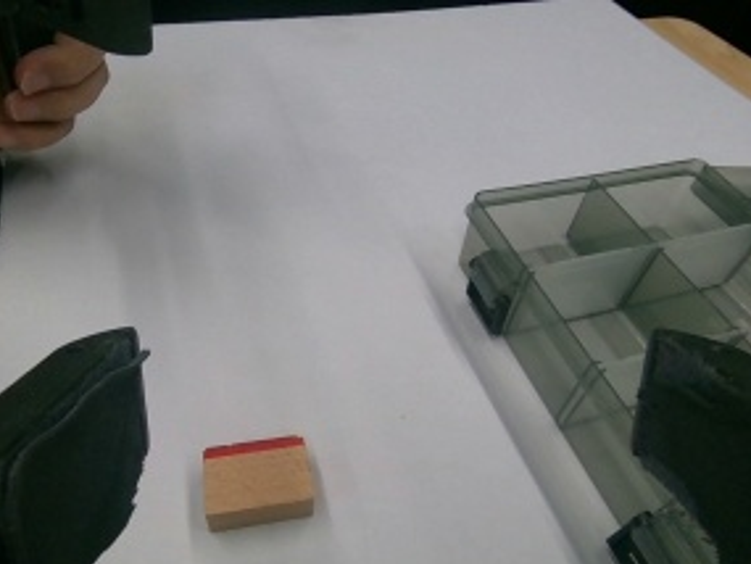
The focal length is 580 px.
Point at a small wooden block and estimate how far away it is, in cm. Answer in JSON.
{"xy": [259, 491], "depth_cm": 18.7}
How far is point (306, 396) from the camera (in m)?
0.23
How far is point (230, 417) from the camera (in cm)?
22.1
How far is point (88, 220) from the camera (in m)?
0.29
